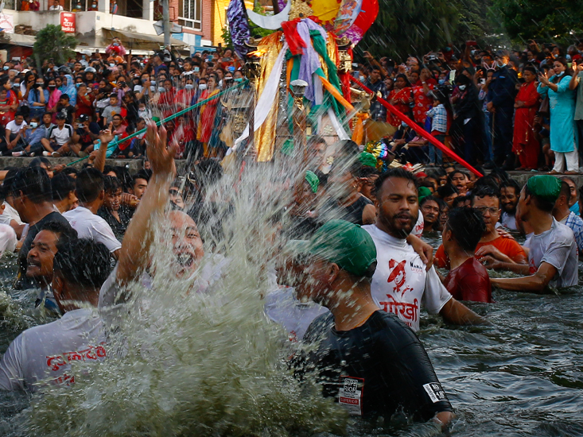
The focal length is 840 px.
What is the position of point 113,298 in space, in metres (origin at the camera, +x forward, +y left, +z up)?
(3.84, 0.82, -0.37)

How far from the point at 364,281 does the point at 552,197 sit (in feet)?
11.6

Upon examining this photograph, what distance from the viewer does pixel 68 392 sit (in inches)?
144

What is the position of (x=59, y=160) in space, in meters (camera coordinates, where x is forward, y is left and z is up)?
(16.75, 4.65, 1.16)

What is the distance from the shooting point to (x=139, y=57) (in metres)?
23.2

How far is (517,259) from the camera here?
6.80 meters

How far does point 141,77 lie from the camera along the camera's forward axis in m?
18.3

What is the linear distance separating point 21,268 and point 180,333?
89.8 inches

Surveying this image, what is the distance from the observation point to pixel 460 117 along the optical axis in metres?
14.0

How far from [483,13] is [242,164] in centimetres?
1772

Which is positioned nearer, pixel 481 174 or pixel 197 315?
pixel 197 315

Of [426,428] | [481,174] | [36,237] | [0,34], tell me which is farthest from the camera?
[0,34]

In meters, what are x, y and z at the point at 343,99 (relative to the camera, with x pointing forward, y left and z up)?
(12.17, -0.74, 1.71)

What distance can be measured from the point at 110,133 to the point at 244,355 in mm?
4569

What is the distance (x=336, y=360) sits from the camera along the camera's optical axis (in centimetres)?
342

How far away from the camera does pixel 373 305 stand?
3.44 meters

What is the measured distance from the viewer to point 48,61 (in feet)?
95.4

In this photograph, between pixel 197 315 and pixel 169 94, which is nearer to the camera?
pixel 197 315

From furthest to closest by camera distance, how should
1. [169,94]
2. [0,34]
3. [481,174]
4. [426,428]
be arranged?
1. [0,34]
2. [169,94]
3. [481,174]
4. [426,428]

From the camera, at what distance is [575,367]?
16.8ft

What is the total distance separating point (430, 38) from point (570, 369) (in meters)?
19.5

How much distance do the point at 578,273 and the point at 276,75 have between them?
5956 millimetres
